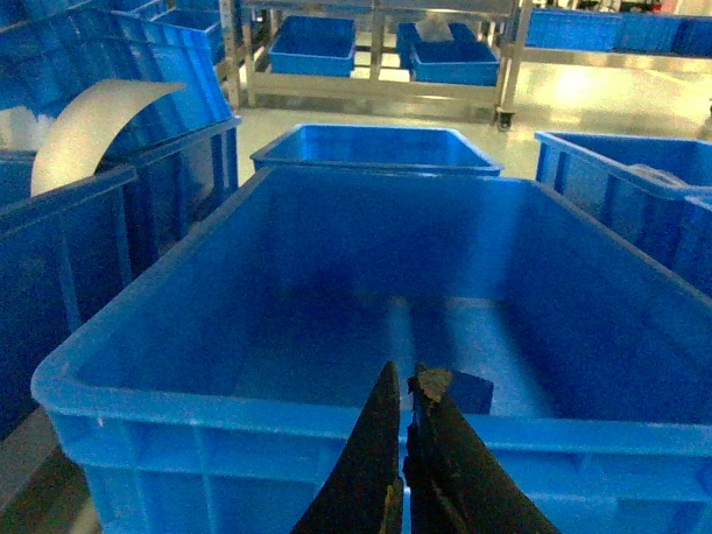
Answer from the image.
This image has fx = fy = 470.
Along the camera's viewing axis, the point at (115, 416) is 158 mm out.
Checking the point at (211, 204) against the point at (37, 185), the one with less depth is the point at (37, 185).
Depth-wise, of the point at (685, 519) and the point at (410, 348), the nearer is the point at (685, 519).
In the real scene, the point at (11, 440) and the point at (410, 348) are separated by 342 mm, point to point.
